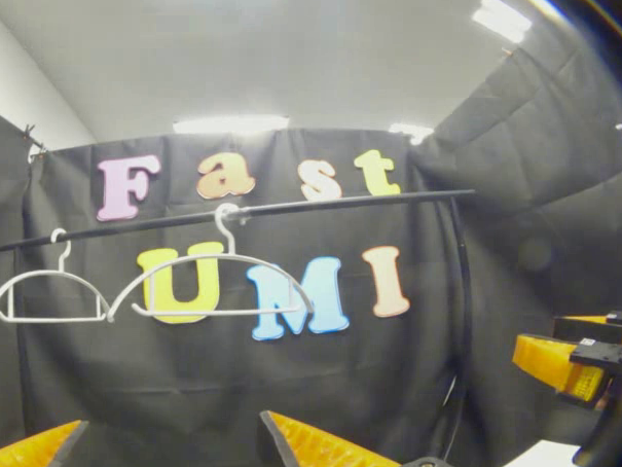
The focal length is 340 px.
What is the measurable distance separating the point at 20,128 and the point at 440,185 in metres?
2.051

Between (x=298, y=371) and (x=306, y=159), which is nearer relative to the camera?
(x=298, y=371)

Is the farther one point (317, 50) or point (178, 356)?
point (317, 50)

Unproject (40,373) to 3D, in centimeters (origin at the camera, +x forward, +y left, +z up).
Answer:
(72.9, 86.5, -55.6)

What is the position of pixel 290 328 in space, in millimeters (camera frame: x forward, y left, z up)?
(1084, 56, -363)

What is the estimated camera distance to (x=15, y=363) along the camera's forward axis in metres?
0.685

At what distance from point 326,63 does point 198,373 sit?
108.58 inches

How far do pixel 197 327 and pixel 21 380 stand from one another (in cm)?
69.9

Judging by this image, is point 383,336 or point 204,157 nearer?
point 383,336

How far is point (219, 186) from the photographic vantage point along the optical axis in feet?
4.402

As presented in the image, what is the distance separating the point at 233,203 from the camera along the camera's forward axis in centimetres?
131.6

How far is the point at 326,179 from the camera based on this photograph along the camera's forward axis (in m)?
1.436

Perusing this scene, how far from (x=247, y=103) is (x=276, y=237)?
2349 millimetres

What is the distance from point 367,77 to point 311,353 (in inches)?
103.32

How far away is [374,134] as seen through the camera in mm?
1550

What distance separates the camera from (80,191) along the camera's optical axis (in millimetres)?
1154

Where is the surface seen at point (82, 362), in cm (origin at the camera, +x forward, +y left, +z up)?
(80.2, 71.2, -49.3)

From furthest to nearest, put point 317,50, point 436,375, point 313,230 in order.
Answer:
point 317,50 → point 313,230 → point 436,375

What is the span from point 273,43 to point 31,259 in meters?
2.533

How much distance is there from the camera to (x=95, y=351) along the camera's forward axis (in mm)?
833

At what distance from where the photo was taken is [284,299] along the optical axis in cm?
114.3

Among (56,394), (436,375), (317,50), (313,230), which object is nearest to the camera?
(56,394)

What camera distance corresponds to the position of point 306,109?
313.0cm
